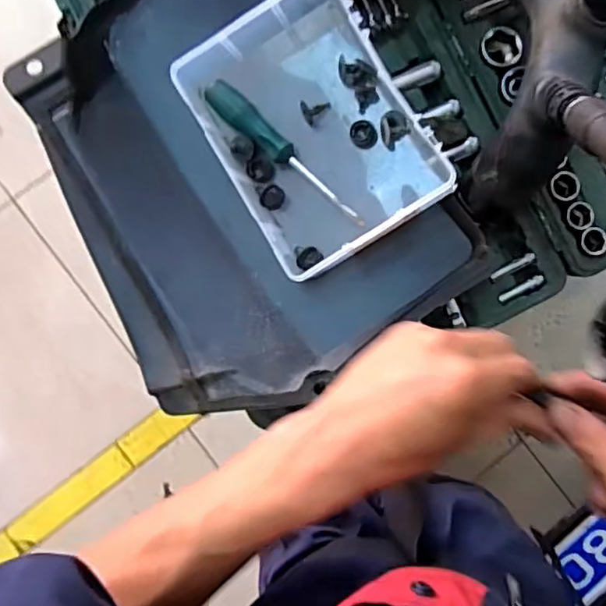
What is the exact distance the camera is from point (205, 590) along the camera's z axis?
1.093 ft

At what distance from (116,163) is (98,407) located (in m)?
1.007

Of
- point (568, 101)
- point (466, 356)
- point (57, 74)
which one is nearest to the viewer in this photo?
point (466, 356)

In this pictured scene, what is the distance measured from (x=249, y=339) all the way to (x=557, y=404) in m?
0.289

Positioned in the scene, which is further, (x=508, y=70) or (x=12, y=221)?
(x=12, y=221)

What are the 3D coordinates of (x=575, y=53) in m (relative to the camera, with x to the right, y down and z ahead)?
(0.223, -0.204, 0.437)

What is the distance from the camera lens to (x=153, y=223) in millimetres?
549

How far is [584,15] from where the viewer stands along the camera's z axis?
0.430m

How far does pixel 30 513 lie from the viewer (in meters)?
1.387

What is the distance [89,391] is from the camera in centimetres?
143.7

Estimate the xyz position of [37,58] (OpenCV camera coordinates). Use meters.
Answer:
(-0.216, -0.207, 0.523)

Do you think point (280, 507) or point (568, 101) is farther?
point (568, 101)

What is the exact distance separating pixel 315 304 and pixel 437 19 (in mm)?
308

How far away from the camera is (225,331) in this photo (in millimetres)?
534

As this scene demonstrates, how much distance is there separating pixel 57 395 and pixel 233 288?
1.021 meters

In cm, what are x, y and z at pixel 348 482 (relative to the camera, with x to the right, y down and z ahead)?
(2.6, 9.0, 30.4)

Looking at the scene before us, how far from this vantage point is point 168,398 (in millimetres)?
523

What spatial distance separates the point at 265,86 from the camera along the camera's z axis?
1.814 feet

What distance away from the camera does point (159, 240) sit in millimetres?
547

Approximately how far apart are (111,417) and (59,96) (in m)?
1.037

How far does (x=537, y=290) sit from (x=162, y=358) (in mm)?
352

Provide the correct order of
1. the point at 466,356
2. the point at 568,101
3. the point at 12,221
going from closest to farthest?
the point at 466,356
the point at 568,101
the point at 12,221

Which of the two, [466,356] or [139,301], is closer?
[466,356]
